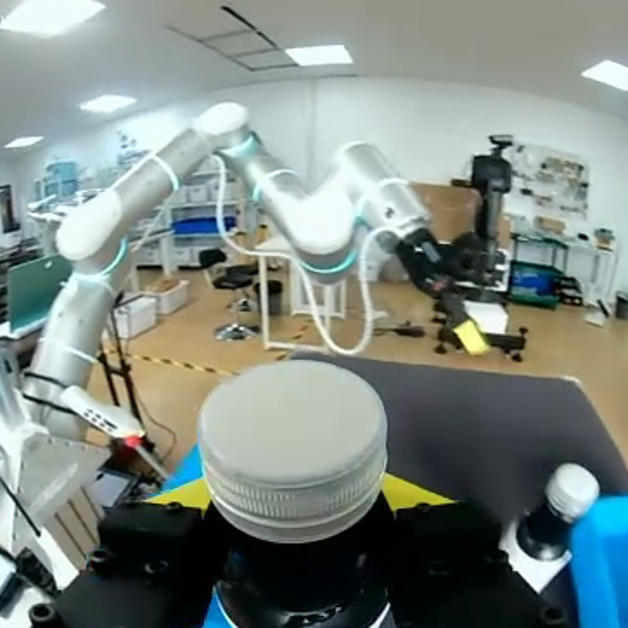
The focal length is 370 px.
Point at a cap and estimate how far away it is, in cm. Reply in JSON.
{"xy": [291, 433], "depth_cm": 8.2}
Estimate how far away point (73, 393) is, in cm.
51.2
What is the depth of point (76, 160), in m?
4.470
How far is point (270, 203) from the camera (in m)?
0.656
